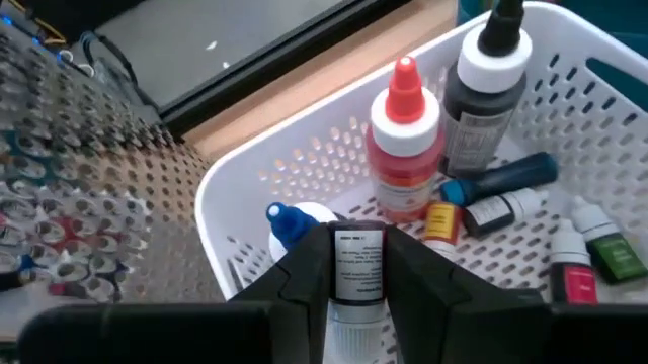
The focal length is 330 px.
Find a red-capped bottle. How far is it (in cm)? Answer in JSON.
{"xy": [403, 132], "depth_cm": 12.7}
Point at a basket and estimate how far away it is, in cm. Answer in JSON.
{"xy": [300, 163], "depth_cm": 17.9}
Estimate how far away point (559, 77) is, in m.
0.17
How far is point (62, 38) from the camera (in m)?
1.72
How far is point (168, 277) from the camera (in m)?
0.15
